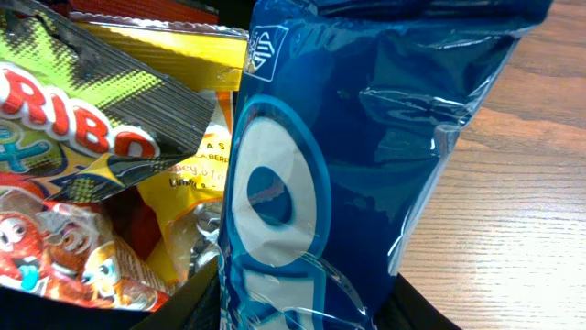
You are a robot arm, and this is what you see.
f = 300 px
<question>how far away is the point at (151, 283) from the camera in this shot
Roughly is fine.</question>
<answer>5 in.</answer>
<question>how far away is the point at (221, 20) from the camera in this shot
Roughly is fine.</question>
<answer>5 in.</answer>
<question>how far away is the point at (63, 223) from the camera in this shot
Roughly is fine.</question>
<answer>4 in.</answer>
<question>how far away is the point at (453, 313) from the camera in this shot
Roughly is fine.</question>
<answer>9 in.</answer>
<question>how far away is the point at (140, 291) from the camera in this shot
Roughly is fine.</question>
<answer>4 in.</answer>
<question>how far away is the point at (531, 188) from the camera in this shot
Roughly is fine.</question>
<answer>8 in.</answer>
